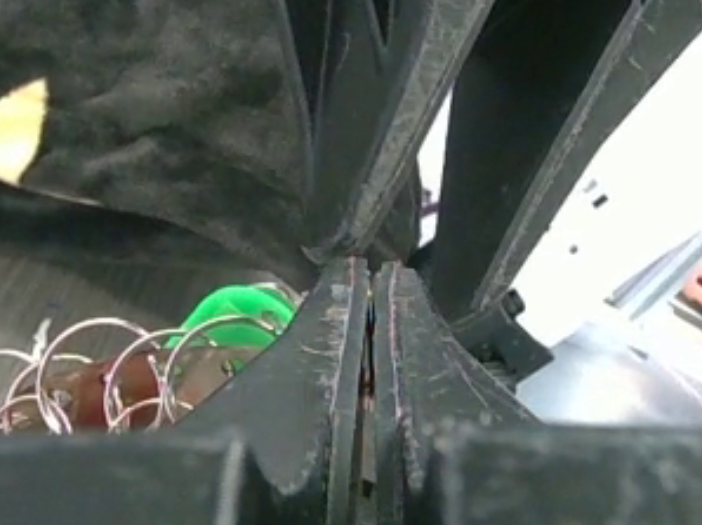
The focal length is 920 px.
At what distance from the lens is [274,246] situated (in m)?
0.423

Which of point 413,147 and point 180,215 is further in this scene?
point 180,215

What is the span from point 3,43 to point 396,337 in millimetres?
358

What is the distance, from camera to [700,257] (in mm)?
810

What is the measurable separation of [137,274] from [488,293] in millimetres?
420

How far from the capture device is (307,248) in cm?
16.4

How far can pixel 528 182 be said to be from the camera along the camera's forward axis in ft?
0.550

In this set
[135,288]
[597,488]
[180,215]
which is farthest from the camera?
[135,288]

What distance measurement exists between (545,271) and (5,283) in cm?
28.5

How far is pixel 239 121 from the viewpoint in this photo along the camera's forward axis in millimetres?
434

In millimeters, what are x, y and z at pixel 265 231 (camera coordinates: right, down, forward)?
(-39, -15, 423)

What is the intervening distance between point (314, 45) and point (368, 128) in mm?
33

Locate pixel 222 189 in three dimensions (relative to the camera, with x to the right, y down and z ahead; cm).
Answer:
(-5.9, -3.4, 42.5)

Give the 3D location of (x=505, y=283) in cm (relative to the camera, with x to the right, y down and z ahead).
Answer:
(2.8, 0.4, 17.1)

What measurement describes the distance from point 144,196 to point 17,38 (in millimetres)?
91

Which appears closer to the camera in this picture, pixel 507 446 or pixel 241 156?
pixel 507 446

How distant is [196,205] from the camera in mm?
415

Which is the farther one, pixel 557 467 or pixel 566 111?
pixel 566 111

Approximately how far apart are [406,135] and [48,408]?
34.6 centimetres

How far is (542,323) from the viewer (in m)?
0.461

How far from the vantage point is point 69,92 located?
1.405 feet

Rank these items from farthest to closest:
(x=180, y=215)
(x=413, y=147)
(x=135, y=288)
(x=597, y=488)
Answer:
(x=135, y=288)
(x=180, y=215)
(x=413, y=147)
(x=597, y=488)

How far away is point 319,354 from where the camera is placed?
103 millimetres
